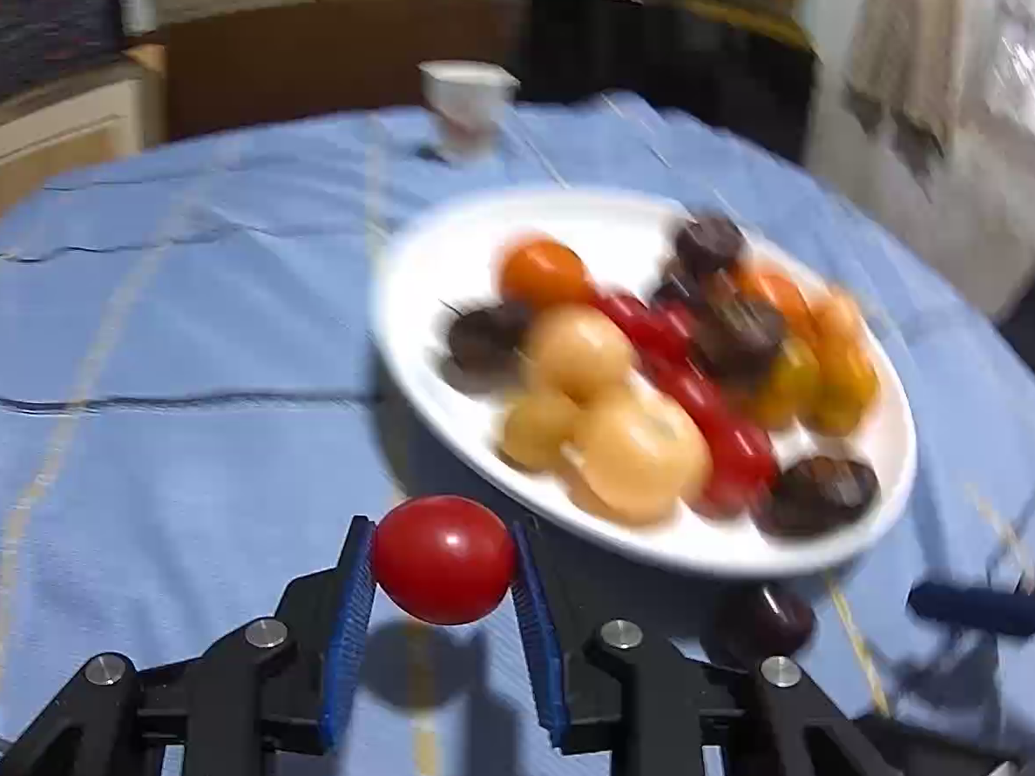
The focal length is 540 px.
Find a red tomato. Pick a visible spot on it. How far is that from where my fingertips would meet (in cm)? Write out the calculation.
Where the fingertips would meet: at (439, 541), depth ≈ 13.1 cm
Red tomato: at (443, 557), depth ≈ 10.2 cm
Ahead = object depth - fingertip depth = 10.2 - 13.1 = -2.9 cm
Right of the fingertips ≈ 0.1 cm
Down from the fingertips ≈ -0.4 cm
Straight-line distance = sqrt(ahead^2 + right^2 + down^2) = sqrt((-2.9)^2 + 0.1^2 + (-0.4)^2) = 2.9 cm
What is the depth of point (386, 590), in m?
0.109
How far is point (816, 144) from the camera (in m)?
1.295
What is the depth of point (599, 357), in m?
0.182
